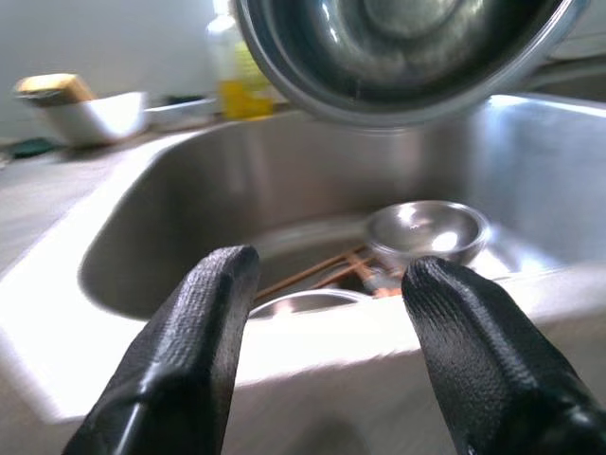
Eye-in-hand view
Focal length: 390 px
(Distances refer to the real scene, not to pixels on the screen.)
> Let me check the distance from the spot at (x=463, y=185) to the spot at (x=132, y=141).
around 453 millimetres
> Let me check the distance from the smaller steel bowl @ (x=428, y=227) to the spot at (x=353, y=260).
around 111 millimetres
> Let me check the distance from the spot at (x=36, y=385) to the spot at (x=360, y=393).
around 107 millimetres
> Let me check the distance from the spot at (x=258, y=330) to the spot at (x=458, y=242).
around 415 millimetres
> Looking at this photo, what's the depth of the spot at (x=463, y=185)?
around 540 millimetres
